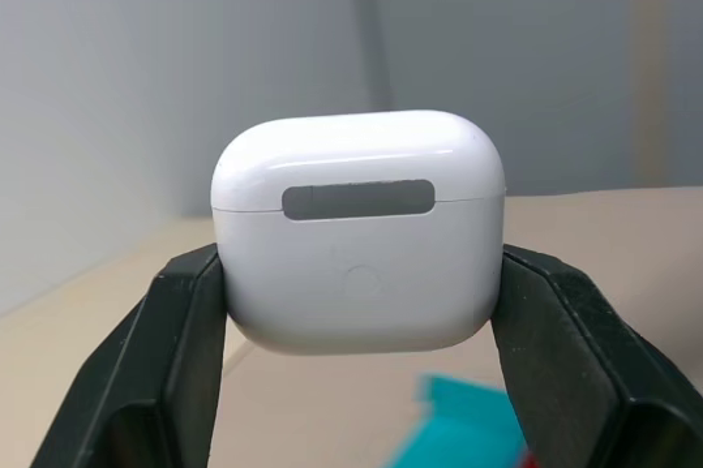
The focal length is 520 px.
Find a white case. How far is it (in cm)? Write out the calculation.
Pixel: (377, 258)
Edge pixels: (217, 239), (501, 227)
Apparent size = sqrt((501 - 217)**2 + (239 - 227)**2) = 284 px
Actual size ~ 4.7 cm
Depth = focal length * actual size / apparent size = 520 * 4.7 / 284 = 8.6 cm
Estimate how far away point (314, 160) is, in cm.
8.2
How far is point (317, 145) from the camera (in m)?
0.08
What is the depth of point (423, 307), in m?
0.09
